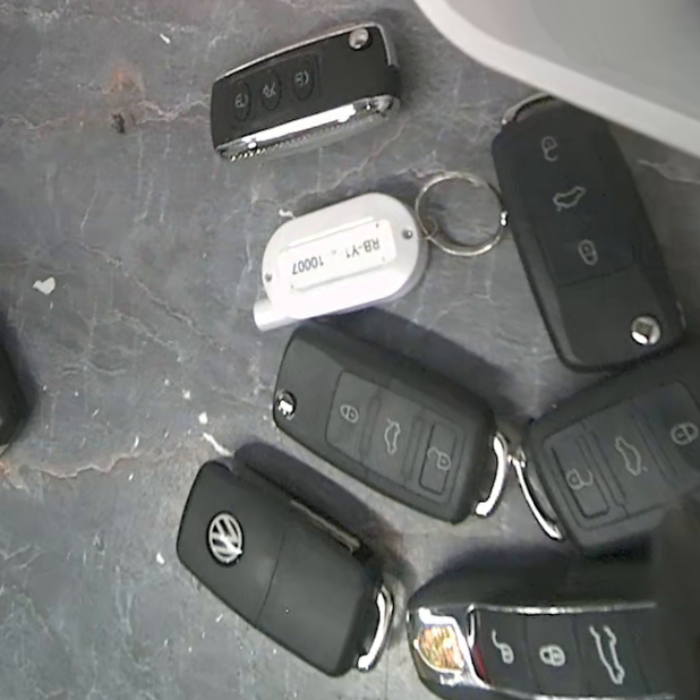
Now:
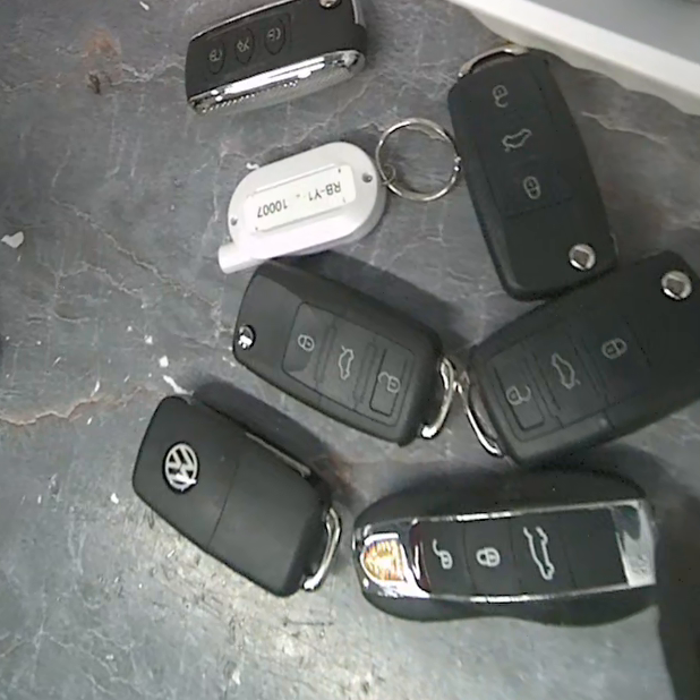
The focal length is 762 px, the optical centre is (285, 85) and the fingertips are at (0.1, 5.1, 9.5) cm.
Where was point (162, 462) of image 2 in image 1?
[206, 532]
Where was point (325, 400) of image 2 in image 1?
[372, 474]
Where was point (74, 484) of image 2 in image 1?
[118, 541]
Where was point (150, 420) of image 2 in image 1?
[191, 485]
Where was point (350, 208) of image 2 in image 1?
[390, 267]
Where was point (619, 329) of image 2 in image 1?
[688, 411]
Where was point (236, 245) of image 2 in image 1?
[271, 302]
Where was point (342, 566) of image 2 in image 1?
[396, 642]
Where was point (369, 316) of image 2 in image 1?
[415, 386]
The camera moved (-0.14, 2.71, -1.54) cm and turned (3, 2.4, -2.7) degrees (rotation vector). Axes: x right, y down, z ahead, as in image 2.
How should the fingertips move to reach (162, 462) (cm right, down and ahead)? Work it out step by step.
Same point in image 1: (206, 532)
Lens distortion: small
Corrected for the turn = (206, 532) rotated by (-3, -2.4, 2.7) degrees = (148, 585)
Disparity in y = 585 - 462 = 123 px
Pixels from centre = 585 - 85 = 500 px
Depth = (focal length * move down - pixels from centre * move ahead) / disparity = (762 * 2.71 - 500 * (-1.54)) / 123 = (2065.02 - (-770)) / 123 = 2835.02 / 123 = 23.0 cm
Right of the camera ≈ -3.7 cm
Down from the camera ≈ 10.7 cm
From the fingertips = (right, down, depth) - fingertips = (-3.7, 10.7, 23.0) - (0.1, 5.1, 9.5) = (-3.8, 5.6, 13.5) cm
Would closing now pinch that exact spot? no
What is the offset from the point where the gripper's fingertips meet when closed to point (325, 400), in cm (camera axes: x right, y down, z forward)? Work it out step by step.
Same point in image 1: (372, 474)
Lens distortion: small
Corrected for the turn = (372, 474) rotated by (-3, -2.4, 2.7) degrees = (322, 527)
Disparity in y = 527 - 400 = 127 px
Pixels from centre = 527 - 85 = 442 px
Depth = (focal length * move down - pixels from centre * move ahead) / disparity = (762 * 2.71 - 442 * (-1.54)) / 127 = (2065.02 - (-680.68)) / 127 = 2745.7 / 127 = 21.6 cm
Right of the camera ≈ 1.1 cm
Down from the camera ≈ 8.4 cm
From the fingertips = (right, down, depth) - fingertips = (1.1, 8.4, 21.6) - (0.1, 5.1, 9.5) = (1.0, 3.3, 12.1) cm
Would closing now pinch that exact spot? no
